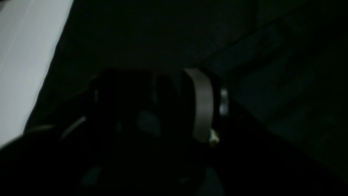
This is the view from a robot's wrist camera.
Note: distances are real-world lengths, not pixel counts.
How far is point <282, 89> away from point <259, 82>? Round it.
2 cm

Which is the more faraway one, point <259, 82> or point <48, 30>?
point <48, 30>

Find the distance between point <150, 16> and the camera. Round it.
25 cm

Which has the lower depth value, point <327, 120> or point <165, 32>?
point <327, 120>

